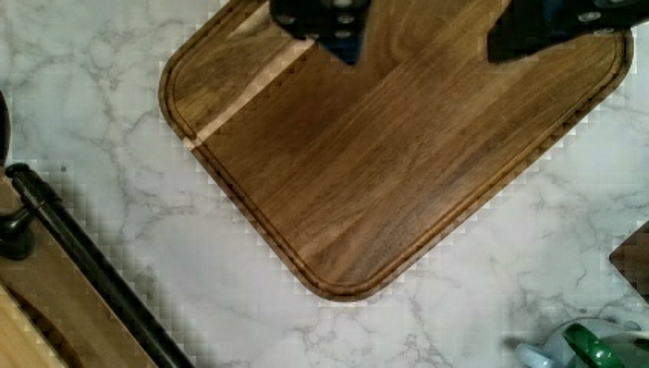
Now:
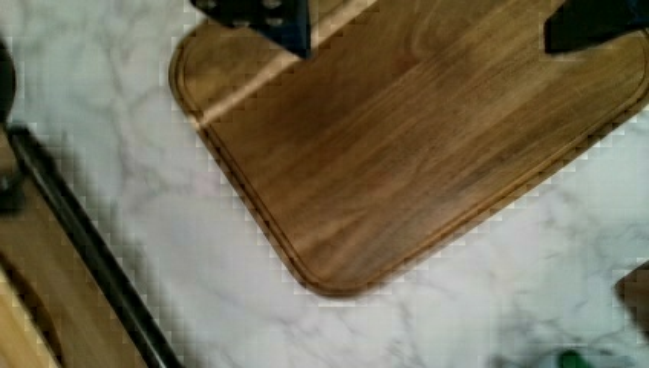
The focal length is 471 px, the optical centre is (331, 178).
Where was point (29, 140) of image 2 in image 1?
[30, 176]
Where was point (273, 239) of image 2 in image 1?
[279, 251]
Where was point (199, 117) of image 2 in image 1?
[193, 139]
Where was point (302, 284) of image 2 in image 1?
[313, 291]
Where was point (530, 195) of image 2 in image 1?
[516, 182]
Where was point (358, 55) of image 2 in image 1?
[341, 63]
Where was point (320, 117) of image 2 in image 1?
[311, 126]
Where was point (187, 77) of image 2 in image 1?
[177, 101]
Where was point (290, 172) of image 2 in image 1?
[287, 182]
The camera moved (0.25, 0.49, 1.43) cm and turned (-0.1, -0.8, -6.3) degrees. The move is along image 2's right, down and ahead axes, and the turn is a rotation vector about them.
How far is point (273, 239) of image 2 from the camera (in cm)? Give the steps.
In image 1: (279, 251)
Lens distortion: small
With the camera's turn undone = (279, 251) rotated by (0.1, 0.8, 6.3) degrees = (278, 244)
Parallax in x = 278 − 273 = 5 px, too small to triangulate
Depth by eye ≈ 44.0 cm
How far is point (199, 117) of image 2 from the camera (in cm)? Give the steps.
In image 1: (193, 139)
Lens distortion: small
With the camera's turn undone = (193, 139) rotated by (0.1, 0.8, 6.3) degrees = (205, 124)
Parallax in y = 124 − 117 = 7 px, too small to triangulate
Depth by eye ≈ 46.4 cm
